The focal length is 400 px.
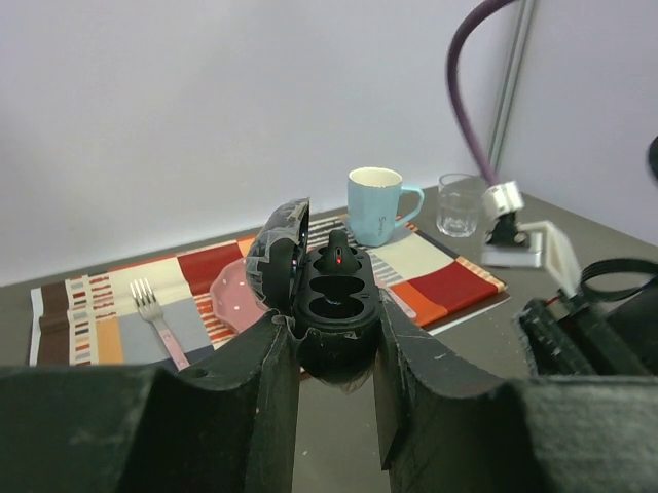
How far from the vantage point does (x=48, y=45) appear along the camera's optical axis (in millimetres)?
485

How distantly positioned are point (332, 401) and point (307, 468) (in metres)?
0.072

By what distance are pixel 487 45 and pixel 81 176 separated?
80.6cm

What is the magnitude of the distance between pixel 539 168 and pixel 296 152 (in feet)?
1.844

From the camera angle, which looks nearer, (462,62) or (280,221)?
(280,221)

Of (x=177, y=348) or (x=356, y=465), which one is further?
(x=177, y=348)

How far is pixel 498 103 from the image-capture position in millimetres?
931

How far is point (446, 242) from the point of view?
679mm

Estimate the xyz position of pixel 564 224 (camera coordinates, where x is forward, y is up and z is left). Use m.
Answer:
(0.754, 0.043, -0.437)

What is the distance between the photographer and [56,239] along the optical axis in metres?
0.584

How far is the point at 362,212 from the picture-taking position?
2.020 ft

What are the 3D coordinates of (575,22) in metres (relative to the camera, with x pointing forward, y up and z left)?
(0.767, 0.435, -0.466)

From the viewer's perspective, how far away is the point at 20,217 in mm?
549

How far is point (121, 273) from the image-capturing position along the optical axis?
561 millimetres

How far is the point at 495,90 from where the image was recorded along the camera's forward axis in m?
0.913

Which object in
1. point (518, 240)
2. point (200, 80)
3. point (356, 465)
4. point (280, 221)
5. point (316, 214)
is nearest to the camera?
point (280, 221)

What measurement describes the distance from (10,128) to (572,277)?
63.2cm
